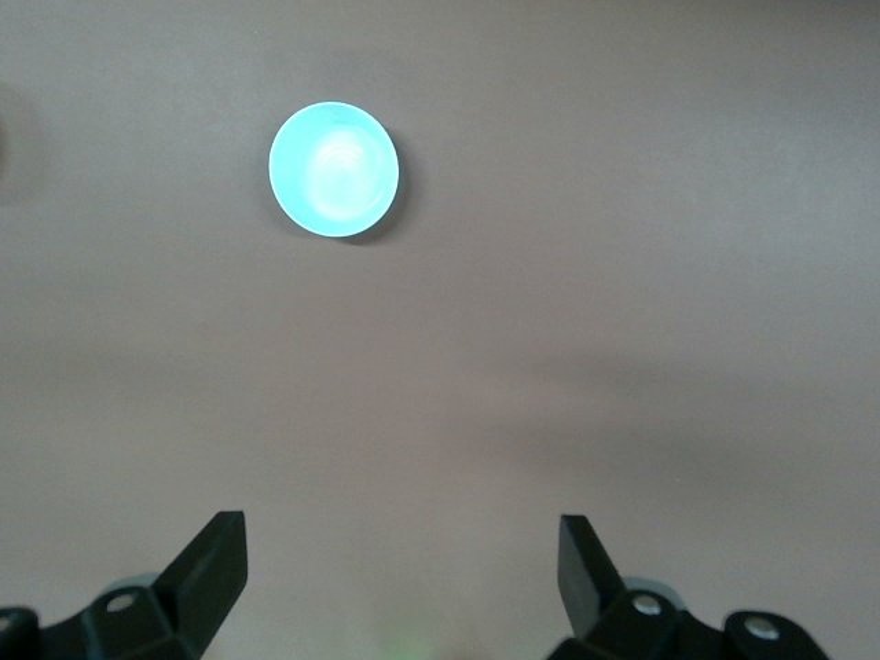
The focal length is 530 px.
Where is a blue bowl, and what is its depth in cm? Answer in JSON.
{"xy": [334, 168], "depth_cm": 52.7}
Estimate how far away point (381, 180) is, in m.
0.523
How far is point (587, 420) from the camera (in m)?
0.571
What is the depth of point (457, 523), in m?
0.598
